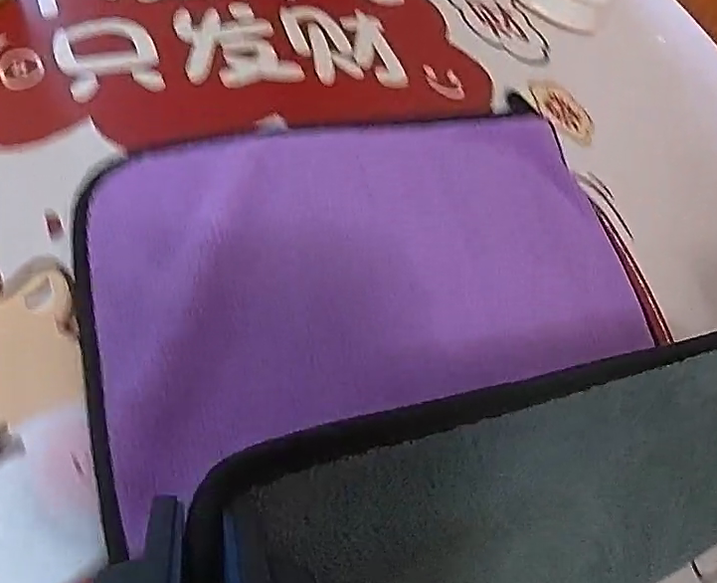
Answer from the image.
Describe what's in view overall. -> A cloth with a purple side and a grey side, both edged in black, lies on a white surface printed with cartoon art. A red printed patch with white Chinese characters is at the top. Dark gripper fingers are at the bottom edge, by the grey part.
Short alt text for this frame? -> Gripper at a purple and grey cloth
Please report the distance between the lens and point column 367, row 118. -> About 13.4 in
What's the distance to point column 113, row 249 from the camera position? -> About 9.6 in
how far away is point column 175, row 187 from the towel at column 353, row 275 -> About 3.5 in
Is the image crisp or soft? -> It's fairly soft, with some blur and smeared fine detail.
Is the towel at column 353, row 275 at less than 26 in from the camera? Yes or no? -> Yes
